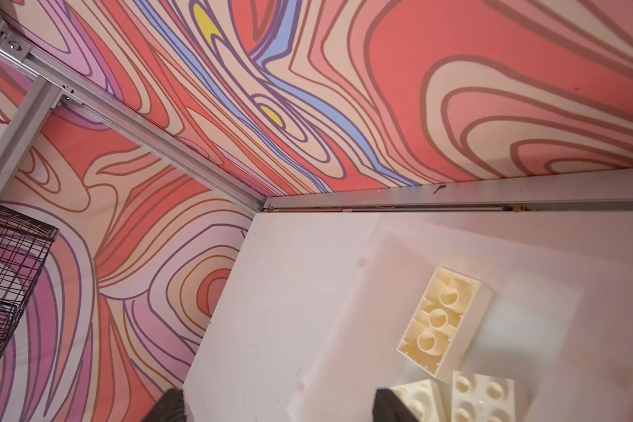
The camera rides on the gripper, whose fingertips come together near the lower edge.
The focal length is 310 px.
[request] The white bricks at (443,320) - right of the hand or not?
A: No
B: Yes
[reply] B: Yes
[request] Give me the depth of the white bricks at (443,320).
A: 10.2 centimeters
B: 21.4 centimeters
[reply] B: 21.4 centimeters
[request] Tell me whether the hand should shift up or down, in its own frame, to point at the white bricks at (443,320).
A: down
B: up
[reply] A: down
